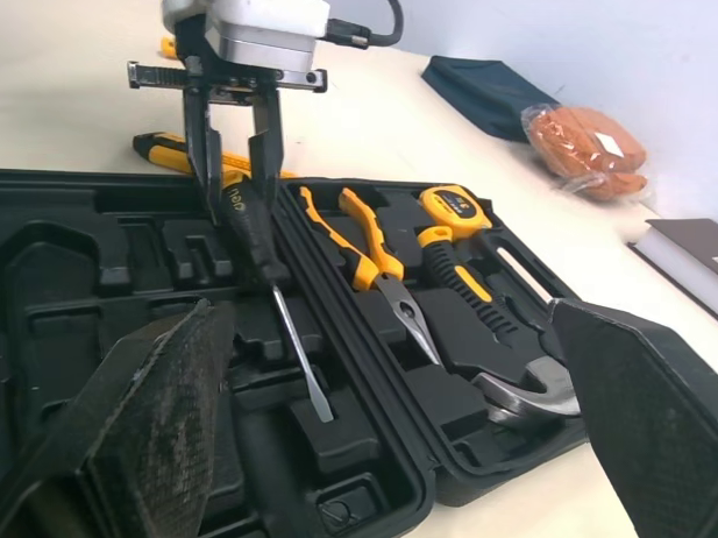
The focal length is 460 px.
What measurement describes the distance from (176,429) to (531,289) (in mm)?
278

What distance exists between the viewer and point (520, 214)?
1.551ft

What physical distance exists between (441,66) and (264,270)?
2.008 feet

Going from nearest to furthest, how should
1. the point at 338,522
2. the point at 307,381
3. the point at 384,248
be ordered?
the point at 338,522
the point at 307,381
the point at 384,248

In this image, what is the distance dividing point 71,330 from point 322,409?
0.12 m

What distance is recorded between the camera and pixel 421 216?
34.3cm

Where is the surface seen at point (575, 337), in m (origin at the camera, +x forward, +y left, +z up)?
(0.089, -0.043, -0.013)

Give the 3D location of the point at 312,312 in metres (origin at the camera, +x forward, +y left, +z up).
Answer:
(0.234, 0.024, -0.022)

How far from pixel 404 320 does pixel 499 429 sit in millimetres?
72

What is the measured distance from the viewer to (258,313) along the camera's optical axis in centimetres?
22.3

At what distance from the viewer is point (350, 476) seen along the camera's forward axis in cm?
18.4

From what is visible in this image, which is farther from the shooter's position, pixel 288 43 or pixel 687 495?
pixel 288 43

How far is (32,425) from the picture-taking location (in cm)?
16.4

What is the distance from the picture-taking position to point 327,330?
0.23 m

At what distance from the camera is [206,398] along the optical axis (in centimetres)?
8.1

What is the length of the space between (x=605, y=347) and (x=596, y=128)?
0.60 metres

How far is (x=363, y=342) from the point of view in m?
0.22

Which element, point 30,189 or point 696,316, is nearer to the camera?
point 30,189

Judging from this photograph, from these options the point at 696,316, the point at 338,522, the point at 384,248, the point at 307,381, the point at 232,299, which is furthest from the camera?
the point at 696,316

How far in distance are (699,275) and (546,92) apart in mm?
420

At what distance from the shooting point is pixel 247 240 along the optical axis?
246 mm

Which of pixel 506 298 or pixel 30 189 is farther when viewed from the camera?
pixel 506 298

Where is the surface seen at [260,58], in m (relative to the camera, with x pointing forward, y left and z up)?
(0.191, 0.041, 0.088)
